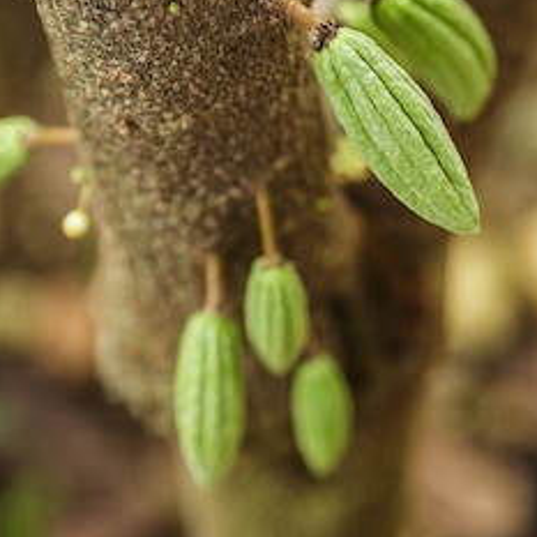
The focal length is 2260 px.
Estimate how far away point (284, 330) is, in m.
0.608
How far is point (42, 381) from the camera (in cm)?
130.3
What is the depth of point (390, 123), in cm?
53.6
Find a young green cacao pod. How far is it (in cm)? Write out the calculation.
Location: (395, 130)
Edge pixels: (326, 33), (471, 233)
Apparent size = sqrt((471 - 326)^2 + (233 - 33)^2) = 247 px
Real size ≈ 5.9 cm
Distance from the camera = focal length * real size / apparent size = 2260 * 5.9 / 247 = 54.0 cm
